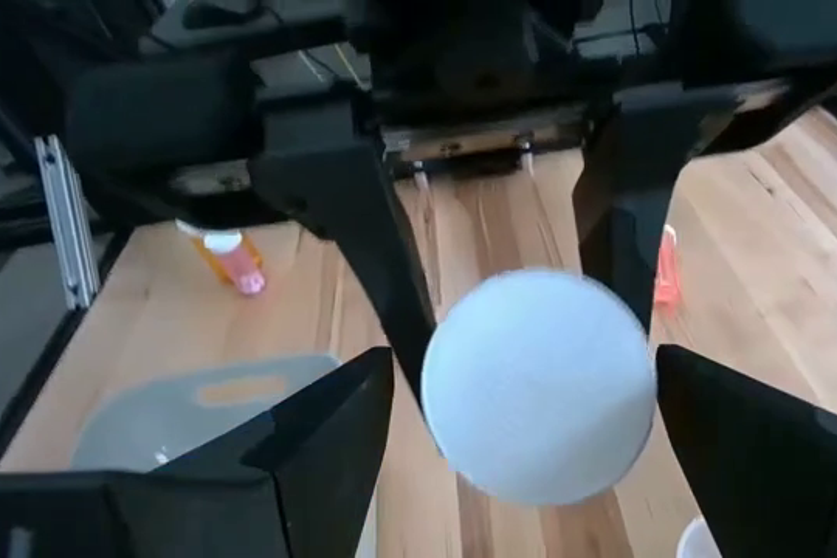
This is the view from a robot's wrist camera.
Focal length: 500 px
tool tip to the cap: 0.5 in
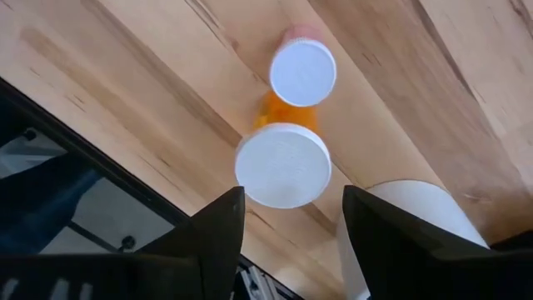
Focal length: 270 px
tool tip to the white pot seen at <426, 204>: 5.0 in
